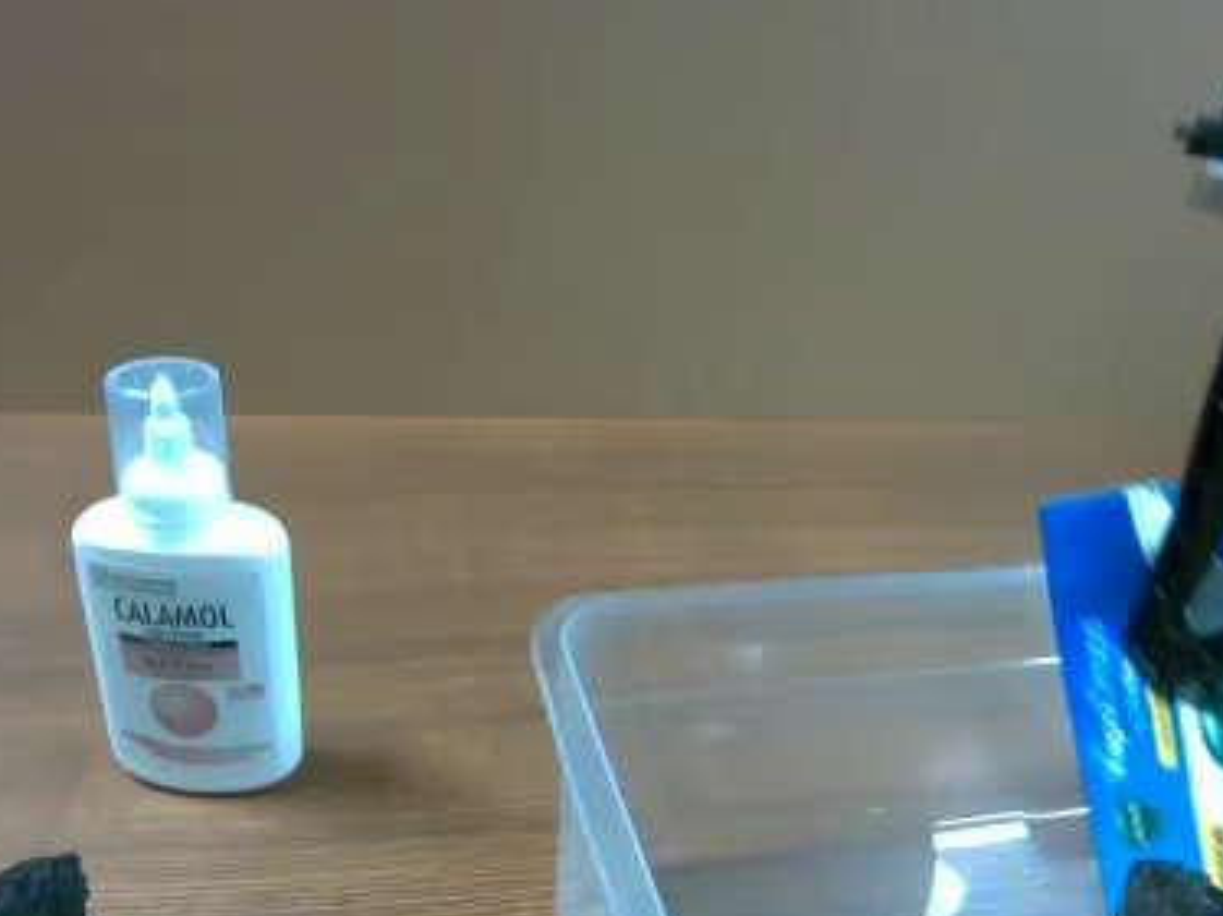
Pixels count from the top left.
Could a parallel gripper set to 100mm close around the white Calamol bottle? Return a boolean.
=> True
